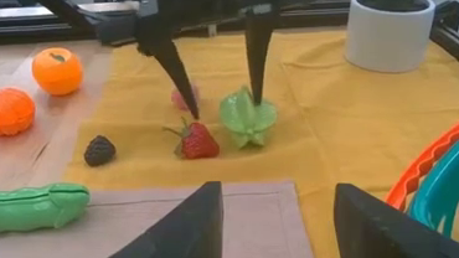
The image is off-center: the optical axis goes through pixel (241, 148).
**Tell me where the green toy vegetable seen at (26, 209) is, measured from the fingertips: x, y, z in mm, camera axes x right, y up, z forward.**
(-159, -26, 173)

